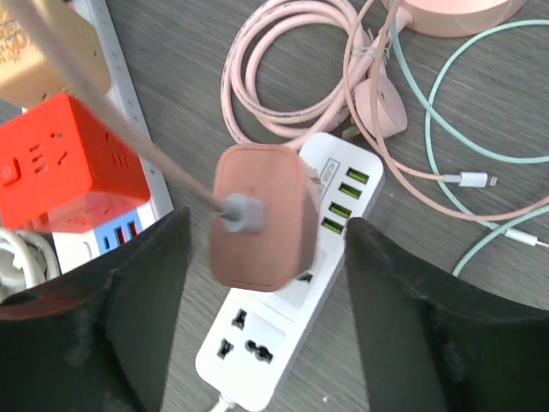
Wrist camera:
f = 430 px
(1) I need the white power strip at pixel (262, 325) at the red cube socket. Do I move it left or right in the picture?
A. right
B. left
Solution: B
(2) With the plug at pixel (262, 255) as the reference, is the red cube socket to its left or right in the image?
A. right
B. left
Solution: B
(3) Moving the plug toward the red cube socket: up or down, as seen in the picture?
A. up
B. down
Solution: A
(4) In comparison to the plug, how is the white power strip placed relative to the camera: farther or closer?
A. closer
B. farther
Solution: B
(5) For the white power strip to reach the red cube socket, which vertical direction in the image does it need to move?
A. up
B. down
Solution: A
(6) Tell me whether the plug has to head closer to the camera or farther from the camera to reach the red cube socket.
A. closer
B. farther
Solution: B
